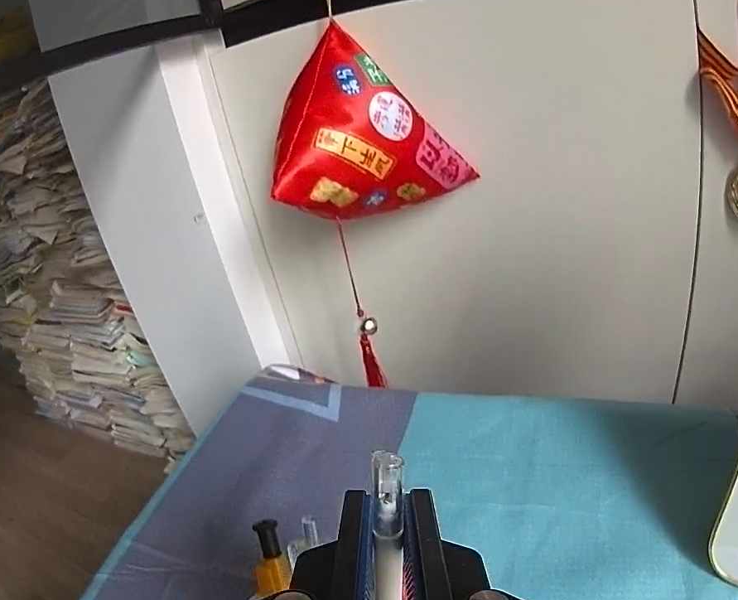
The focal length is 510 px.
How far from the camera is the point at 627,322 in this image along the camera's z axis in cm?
52.4

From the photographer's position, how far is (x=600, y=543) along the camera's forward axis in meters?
0.250

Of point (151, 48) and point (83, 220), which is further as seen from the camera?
point (83, 220)

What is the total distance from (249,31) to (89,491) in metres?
1.157

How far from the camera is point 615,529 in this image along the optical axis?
254 millimetres

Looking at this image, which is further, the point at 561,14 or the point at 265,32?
the point at 265,32

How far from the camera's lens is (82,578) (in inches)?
34.54

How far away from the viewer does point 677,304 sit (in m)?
0.488

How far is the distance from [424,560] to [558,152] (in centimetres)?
46.2

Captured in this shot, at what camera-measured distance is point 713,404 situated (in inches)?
20.48

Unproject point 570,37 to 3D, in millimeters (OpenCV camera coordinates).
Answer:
(181, -250, 404)

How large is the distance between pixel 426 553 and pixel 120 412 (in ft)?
4.165

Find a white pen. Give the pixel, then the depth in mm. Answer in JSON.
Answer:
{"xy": [388, 554], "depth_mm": 111}

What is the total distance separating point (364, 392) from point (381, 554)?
12.35 inches

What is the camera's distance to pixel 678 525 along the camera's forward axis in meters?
0.242

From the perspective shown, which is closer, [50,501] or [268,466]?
[268,466]

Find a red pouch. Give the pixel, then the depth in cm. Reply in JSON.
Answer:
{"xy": [369, 139], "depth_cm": 42.4}

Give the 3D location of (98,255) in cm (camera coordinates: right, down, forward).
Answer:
(-48.8, -9.4, 83.5)

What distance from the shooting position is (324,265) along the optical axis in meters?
0.652
